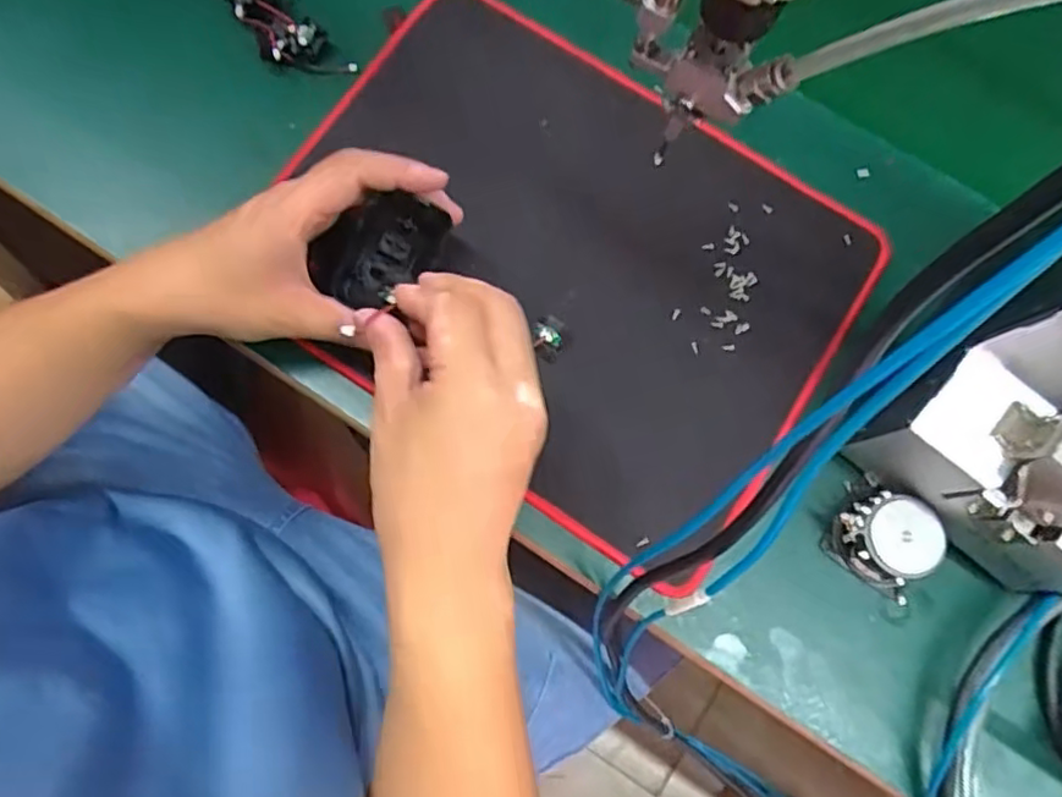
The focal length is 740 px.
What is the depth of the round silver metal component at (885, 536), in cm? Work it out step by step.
Endpoints: (841, 504), (936, 570)
Actual size ≈ 6.5 cm
Apparent size = √((936 - 841)² + (570 - 504)²) = 116 px
Depth = focal length · actual size / apparent size = 740 · 6.5 / 116 = 41.5 cm
